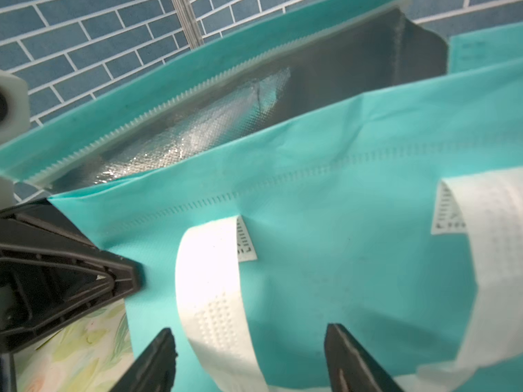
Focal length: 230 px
the white strap handle at pixel column 514, row 204 relative to gripper	Right by 7.6cm, then up by 5.8cm, then back by 0.3cm
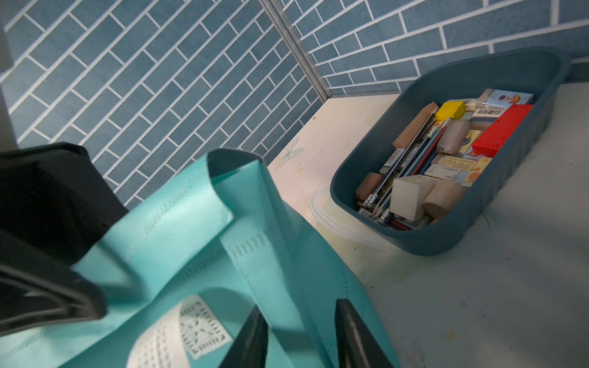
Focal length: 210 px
the bag at pixel column 179, row 251 relative to gripper	Left by 4.8cm, then up by 3.1cm, then forward by 0.0cm
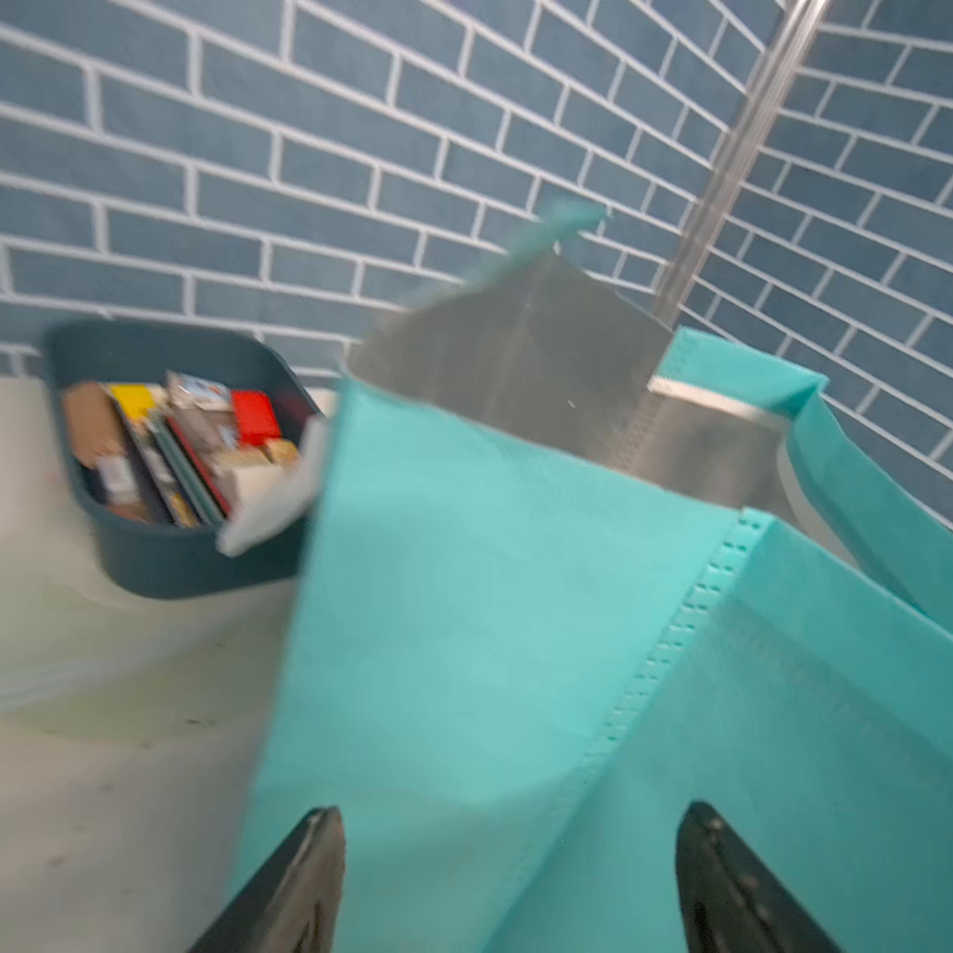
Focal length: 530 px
the tall teal foil-lined delivery bag at pixel column 634, row 607 relative to gripper	Right by 2.9cm, then up by 1.2cm, then forward by 4.0cm
